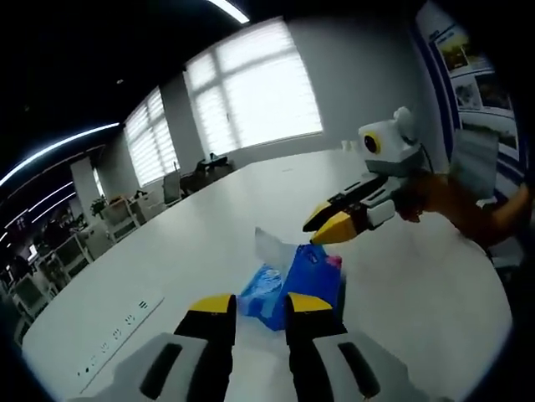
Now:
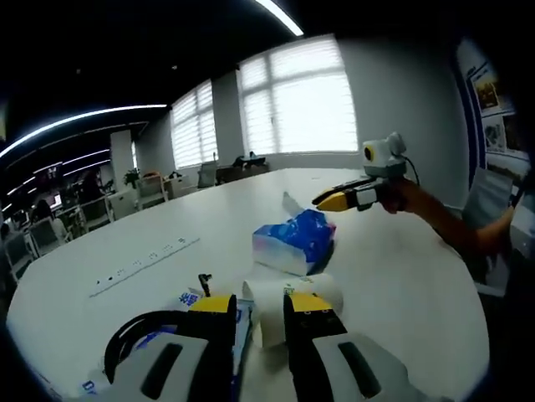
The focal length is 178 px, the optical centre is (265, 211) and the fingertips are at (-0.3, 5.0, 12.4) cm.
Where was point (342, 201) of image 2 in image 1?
[348, 226]
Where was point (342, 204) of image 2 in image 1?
[348, 231]
